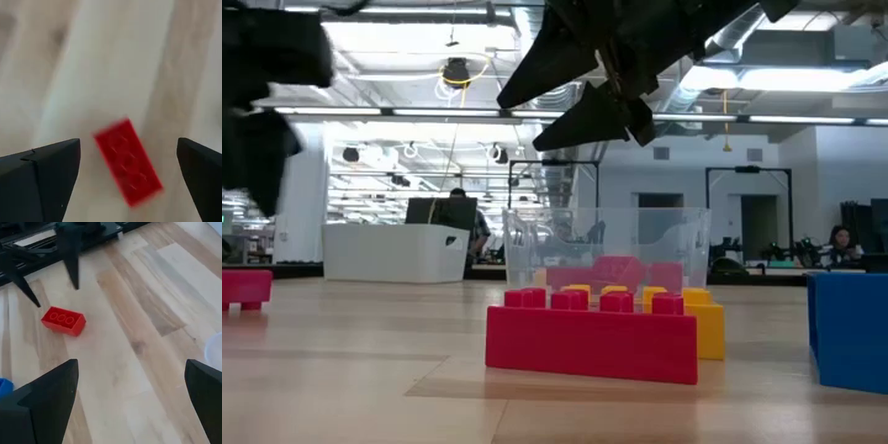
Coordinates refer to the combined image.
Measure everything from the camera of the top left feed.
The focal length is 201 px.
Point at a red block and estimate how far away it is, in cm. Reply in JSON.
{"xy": [127, 161], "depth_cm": 15.5}
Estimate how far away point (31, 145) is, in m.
0.163
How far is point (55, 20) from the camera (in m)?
0.175
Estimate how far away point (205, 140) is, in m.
0.191
